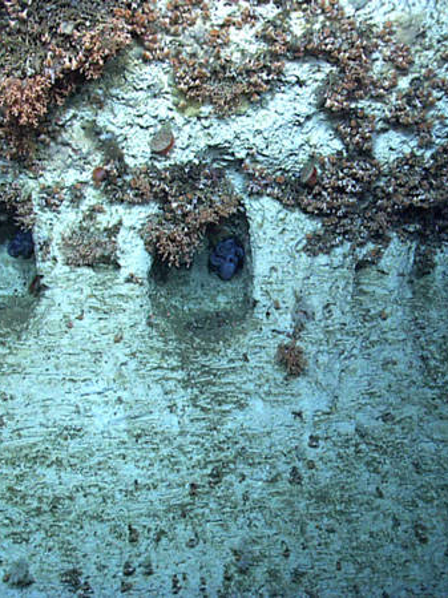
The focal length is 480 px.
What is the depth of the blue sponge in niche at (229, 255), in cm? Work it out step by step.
Endpoints: (228, 235), (227, 280)
Real size ≈ 27.2 cm
Size in pixels = √((228 − 227)² + (280 − 235)²) = 45 px
Depth = focal length × real size ÷ size in pixels = 480 × 27.2 ÷ 45 = 290.1 cm
